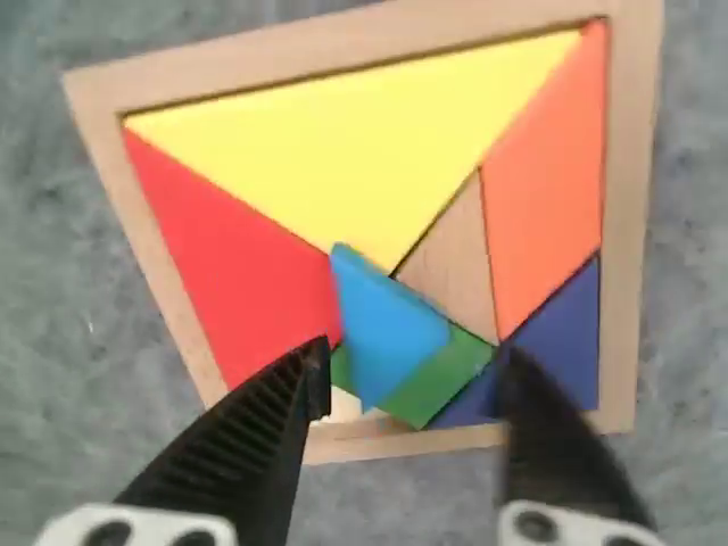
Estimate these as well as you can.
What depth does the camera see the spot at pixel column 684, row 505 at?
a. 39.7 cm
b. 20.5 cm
b. 20.5 cm
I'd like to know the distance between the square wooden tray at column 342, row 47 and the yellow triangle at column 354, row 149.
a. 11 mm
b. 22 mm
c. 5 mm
b. 22 mm
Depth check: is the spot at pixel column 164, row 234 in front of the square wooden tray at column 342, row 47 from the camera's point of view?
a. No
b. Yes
a. No
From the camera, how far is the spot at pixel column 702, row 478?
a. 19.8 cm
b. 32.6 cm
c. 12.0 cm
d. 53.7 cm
a. 19.8 cm
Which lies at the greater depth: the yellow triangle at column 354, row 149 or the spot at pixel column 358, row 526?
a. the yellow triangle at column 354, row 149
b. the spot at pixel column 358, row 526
b. the spot at pixel column 358, row 526
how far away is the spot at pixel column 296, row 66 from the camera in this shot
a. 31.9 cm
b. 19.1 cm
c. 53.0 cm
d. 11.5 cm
d. 11.5 cm
